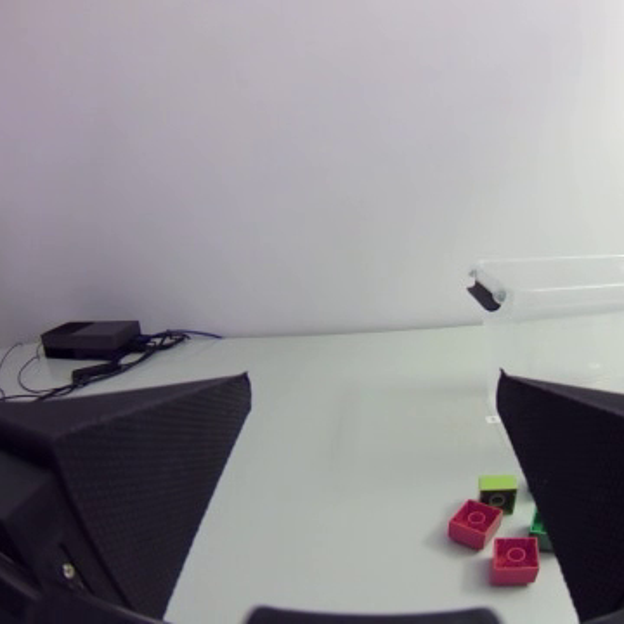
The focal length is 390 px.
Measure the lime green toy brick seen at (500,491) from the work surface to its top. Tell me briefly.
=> The lime green toy brick seen at (500,491) stands 3.2cm high.
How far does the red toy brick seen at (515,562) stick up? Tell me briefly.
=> The red toy brick seen at (515,562) stands 2.3cm high.
